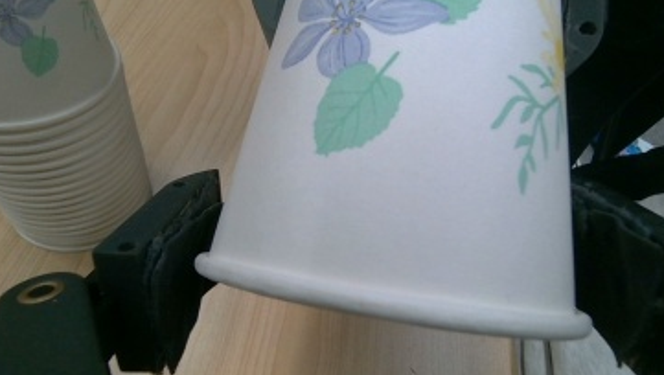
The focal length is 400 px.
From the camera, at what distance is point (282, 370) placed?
198 millimetres

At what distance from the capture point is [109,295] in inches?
2.58

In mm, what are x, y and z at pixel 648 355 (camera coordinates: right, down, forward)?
(53, 28, 66)

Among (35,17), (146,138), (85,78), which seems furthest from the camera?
(146,138)

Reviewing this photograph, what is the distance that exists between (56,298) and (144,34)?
1.067 ft

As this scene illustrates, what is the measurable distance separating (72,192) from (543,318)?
0.633 ft

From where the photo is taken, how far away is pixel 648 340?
0.065m

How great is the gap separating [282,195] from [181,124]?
242 mm

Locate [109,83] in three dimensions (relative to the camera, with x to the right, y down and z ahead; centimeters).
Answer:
(-9.1, -4.2, 16.2)

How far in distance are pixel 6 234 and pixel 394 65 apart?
24.0 cm

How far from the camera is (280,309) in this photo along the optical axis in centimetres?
21.6

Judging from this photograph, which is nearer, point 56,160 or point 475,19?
point 475,19

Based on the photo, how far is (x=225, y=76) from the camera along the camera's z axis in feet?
1.046

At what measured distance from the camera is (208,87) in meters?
0.308

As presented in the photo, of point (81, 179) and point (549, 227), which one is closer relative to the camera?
point (549, 227)

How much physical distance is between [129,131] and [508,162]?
0.595ft

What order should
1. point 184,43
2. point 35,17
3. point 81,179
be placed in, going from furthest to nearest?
point 184,43 > point 81,179 > point 35,17

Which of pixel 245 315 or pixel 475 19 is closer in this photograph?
pixel 475 19

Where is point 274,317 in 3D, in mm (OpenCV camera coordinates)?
(-30, 69, 213)

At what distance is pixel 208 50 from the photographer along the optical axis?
33.4 cm

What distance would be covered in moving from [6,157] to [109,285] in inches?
5.05

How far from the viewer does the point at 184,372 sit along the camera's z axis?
0.189 metres

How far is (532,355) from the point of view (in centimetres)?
22.3
